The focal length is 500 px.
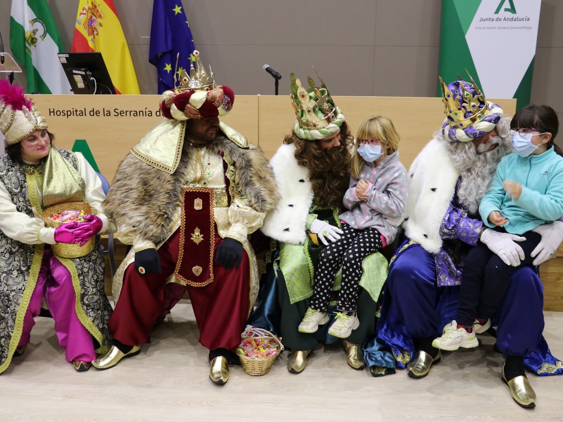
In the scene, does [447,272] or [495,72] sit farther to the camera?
[495,72]

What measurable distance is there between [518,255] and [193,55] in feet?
6.14

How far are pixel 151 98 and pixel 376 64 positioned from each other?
8.71 feet

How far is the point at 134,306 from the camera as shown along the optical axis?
2.55 metres

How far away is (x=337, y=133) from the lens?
105 inches

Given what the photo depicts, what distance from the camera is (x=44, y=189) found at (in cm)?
250

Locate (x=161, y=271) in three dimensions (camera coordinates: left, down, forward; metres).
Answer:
(0.61, 0.31, 2.51)

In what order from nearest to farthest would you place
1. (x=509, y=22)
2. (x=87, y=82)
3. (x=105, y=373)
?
(x=105, y=373) → (x=87, y=82) → (x=509, y=22)

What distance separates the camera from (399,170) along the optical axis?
2574 mm

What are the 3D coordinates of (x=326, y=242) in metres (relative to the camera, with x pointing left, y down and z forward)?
(-0.23, 0.17, 2.59)

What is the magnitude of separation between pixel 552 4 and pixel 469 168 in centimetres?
342

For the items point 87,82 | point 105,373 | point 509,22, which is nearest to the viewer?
point 105,373

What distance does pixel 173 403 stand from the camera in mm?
2284

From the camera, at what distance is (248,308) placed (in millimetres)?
2611

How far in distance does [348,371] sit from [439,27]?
3881mm

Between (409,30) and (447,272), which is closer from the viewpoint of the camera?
(447,272)

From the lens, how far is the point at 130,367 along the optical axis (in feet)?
8.44

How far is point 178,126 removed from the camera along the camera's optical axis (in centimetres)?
261

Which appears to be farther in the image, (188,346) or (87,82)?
(87,82)

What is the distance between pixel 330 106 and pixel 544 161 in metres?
1.05

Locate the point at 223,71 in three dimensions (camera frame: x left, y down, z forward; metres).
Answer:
(0.63, -1.50, 5.34)

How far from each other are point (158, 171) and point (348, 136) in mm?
1041

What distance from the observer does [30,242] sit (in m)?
2.41
